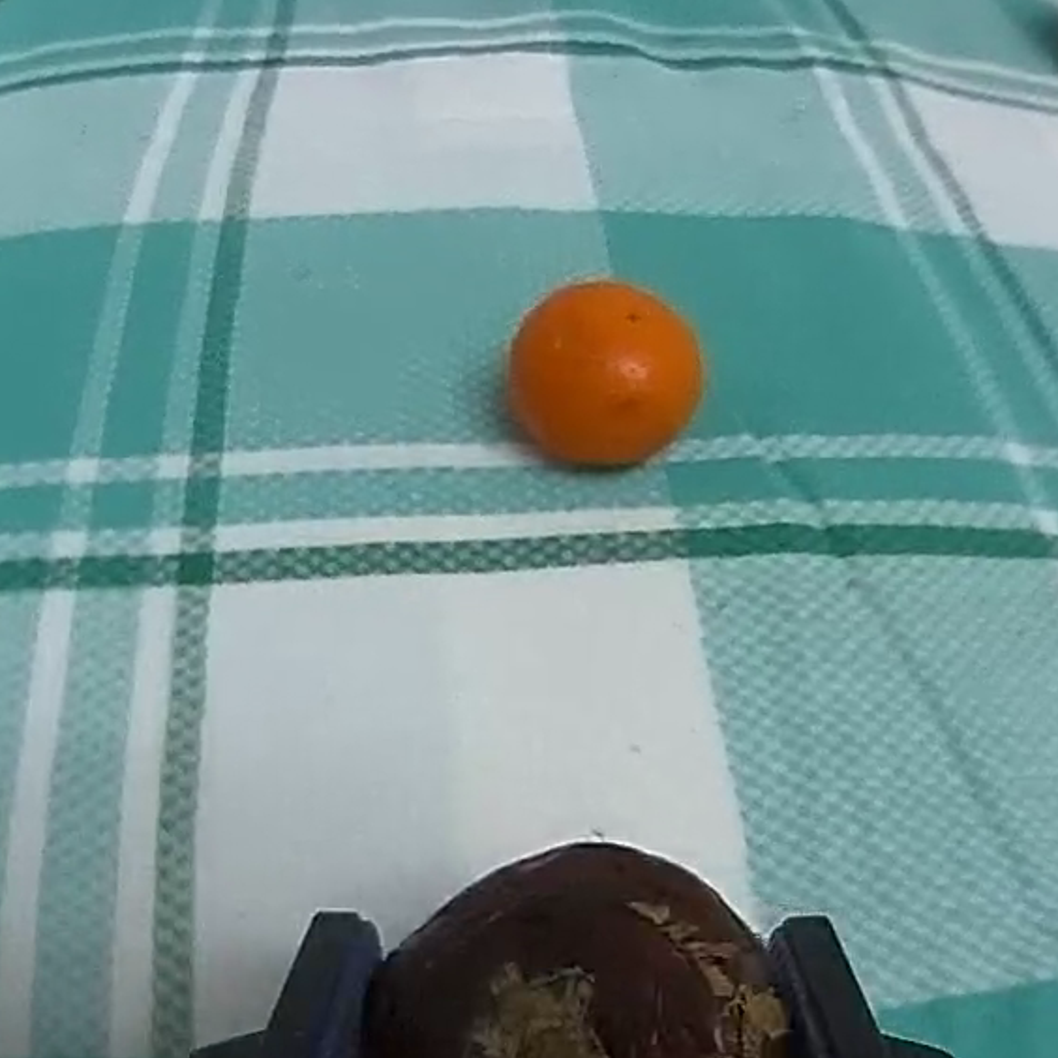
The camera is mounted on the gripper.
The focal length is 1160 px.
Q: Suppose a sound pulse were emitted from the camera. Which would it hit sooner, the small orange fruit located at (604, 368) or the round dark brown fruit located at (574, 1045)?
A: the round dark brown fruit
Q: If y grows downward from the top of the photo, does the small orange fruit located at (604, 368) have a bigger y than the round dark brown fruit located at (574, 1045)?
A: no
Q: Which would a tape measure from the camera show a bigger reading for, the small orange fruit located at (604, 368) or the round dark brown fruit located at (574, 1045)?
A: the small orange fruit
